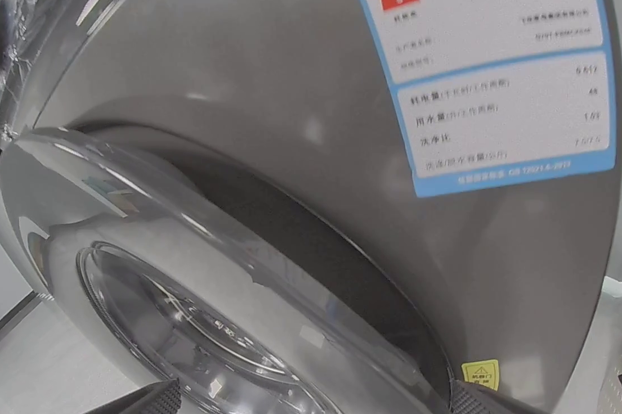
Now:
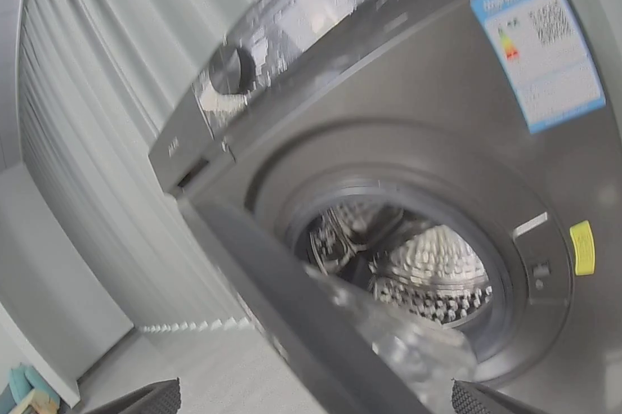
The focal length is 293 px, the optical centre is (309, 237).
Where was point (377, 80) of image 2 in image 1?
[128, 49]
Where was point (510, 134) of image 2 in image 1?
[371, 190]
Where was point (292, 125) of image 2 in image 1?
[53, 118]
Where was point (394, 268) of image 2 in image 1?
hidden
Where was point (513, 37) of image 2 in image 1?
out of view
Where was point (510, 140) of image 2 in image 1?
[371, 203]
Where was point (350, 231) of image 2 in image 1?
hidden
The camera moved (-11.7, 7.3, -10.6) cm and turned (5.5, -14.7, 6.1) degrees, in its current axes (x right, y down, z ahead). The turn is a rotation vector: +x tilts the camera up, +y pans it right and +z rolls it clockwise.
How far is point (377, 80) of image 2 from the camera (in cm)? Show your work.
Match in image 1: (128, 49)
Lens distortion: too large to triangulate
Depth ≈ 23.2 cm
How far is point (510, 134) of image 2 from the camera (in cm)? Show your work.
Match in image 1: (371, 190)
Lens distortion: too large to triangulate
Depth ≈ 20.1 cm
